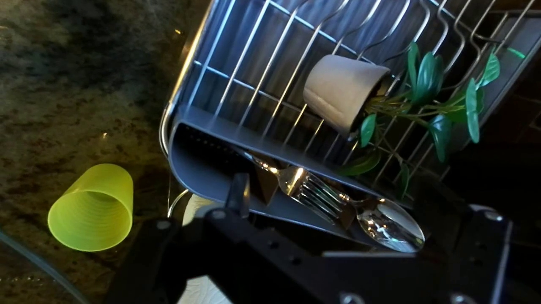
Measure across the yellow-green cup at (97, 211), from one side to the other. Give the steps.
Actual span: about 7.7 cm
Edge pixels: (71, 185), (125, 238)
Span in the image = sqrt((125 - 71)^2 + (238 - 185)^2) = 76 px
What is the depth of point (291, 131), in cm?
37.4
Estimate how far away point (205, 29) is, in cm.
23.7
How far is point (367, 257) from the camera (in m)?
0.096
